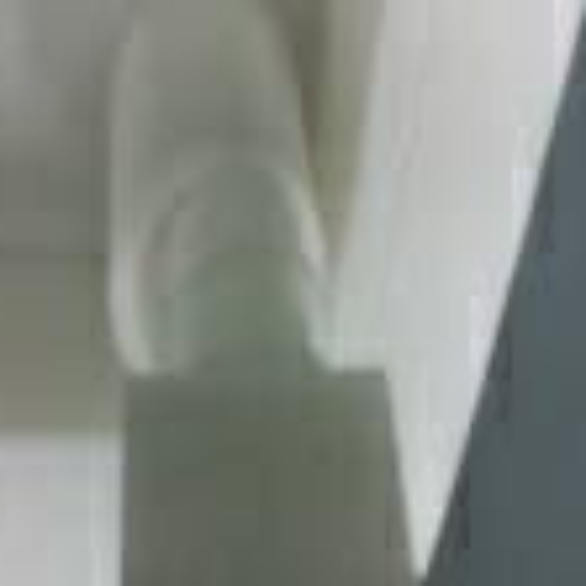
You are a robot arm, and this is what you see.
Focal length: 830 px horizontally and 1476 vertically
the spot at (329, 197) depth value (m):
0.13
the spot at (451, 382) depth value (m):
0.14
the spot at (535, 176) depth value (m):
0.13
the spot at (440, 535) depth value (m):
0.21
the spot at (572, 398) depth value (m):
0.19
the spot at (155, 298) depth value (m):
0.13
